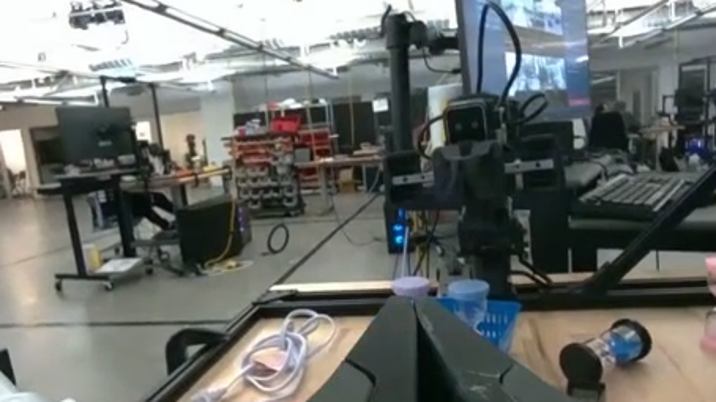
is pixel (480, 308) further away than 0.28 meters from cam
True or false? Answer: True
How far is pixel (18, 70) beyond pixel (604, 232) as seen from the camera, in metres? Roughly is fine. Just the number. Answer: 4.4
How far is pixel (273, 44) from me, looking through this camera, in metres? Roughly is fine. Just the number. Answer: 5.3
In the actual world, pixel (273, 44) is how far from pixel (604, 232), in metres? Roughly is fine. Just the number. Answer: 4.9
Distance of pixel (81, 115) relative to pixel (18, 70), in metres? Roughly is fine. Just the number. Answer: 2.2
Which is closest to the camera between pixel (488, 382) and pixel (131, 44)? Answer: pixel (488, 382)
